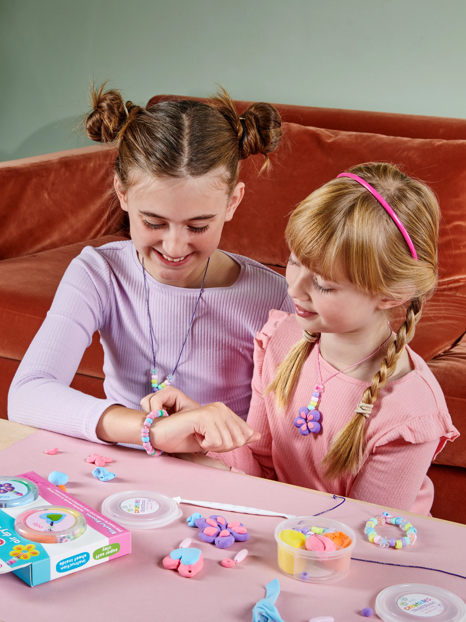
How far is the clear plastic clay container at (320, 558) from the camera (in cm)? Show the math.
Endpoints: (274, 538), (356, 538)
True size ≈ 7.7 cm
Size in the image = 356 − 274 = 82 px
Focal length ≈ 720 px
Depth = focal length × true size / size in the image = 720 × 7.7 / 82 = 67.6 cm
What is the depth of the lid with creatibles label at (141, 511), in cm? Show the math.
Endpoints: (101, 511), (182, 511)
True size ≈ 8.8 cm
Size in the image = 182 − 101 = 81 px
Depth = focal length × true size / size in the image = 720 × 8.8 / 81 = 78.2 cm
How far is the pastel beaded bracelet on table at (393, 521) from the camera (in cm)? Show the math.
Endpoints: (366, 523), (415, 540)
True size ≈ 5.5 cm
Size in the image = √((415 − 366)² + (540 − 523)²) = 52 px
Depth = focal length × true size / size in the image = 720 × 5.5 / 52 = 76.2 cm
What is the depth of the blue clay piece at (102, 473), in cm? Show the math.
Endpoints: (95, 468), (111, 479)
True size ≈ 2.4 cm
Size in the image = √((111 − 95)² + (479 − 468)²) = 19 px
Depth = focal length × true size / size in the image = 720 × 2.4 / 19 = 90.9 cm
